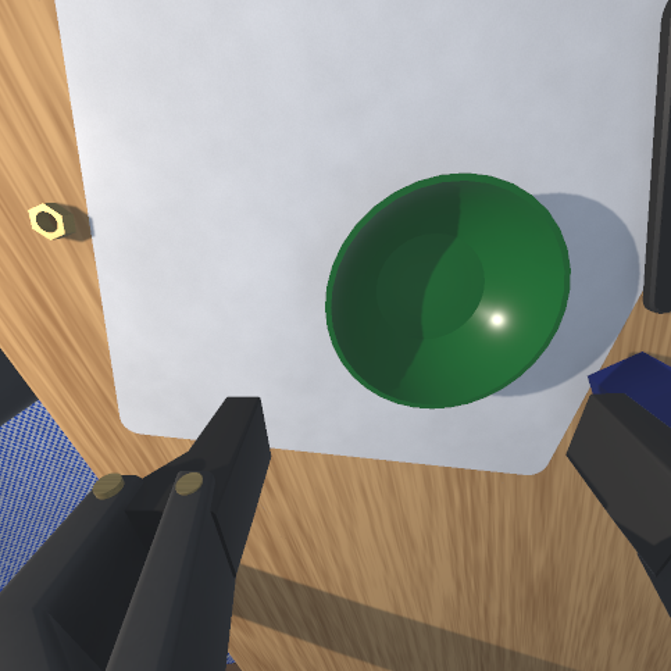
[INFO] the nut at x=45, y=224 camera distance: 18.8 cm
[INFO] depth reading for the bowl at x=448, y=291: 19.6 cm
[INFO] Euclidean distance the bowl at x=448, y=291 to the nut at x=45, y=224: 22.6 cm
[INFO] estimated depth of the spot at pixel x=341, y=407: 23.7 cm
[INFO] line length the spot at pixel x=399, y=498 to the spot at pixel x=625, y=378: 18.6 cm
